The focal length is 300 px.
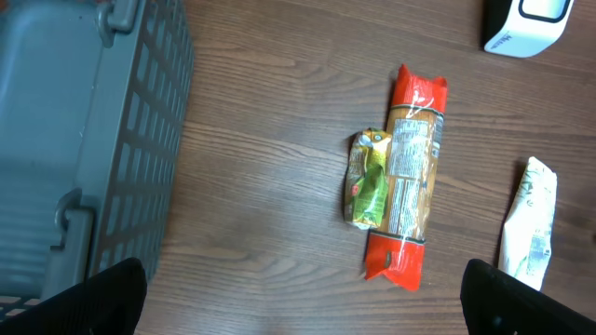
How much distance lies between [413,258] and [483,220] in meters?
0.148

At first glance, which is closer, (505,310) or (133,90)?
(505,310)

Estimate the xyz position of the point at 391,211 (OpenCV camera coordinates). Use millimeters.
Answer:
(123, 58, 407)

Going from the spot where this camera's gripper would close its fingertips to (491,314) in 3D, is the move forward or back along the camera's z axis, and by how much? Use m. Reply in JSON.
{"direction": "back", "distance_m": 0.021}

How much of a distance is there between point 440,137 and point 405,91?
0.272ft

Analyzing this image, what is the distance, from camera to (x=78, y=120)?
0.402m

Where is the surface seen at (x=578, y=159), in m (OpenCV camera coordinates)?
(0.448, -0.014, 0.481)

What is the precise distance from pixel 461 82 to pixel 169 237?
49.2 centimetres

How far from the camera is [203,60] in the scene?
1.423 feet

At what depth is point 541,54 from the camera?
0.490m

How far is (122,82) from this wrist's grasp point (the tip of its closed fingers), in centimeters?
16.4

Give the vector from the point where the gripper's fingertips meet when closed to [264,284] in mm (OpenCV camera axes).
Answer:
(-47, 127, 322)

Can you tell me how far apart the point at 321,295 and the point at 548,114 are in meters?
0.458

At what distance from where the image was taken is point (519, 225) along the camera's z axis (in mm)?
441

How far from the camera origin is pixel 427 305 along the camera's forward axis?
0.437 meters

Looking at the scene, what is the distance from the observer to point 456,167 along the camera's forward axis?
0.459 meters

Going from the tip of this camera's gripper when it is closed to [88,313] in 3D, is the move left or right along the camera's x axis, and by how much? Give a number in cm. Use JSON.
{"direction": "left", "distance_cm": 5.1}

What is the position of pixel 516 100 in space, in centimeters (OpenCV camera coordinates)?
(34.6, -10.8, 47.9)

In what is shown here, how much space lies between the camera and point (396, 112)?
429 millimetres

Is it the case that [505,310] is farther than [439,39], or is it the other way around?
[439,39]

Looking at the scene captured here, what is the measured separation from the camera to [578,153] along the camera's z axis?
48.2 centimetres

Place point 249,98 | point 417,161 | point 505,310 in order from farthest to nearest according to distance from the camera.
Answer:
point 249,98 > point 417,161 > point 505,310

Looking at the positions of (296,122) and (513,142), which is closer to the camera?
(296,122)

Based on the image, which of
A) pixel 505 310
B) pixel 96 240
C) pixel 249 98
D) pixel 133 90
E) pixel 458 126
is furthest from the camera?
pixel 458 126

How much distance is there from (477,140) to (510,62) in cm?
14.4

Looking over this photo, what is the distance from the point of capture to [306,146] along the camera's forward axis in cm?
43.9

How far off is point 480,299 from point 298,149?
36.7cm
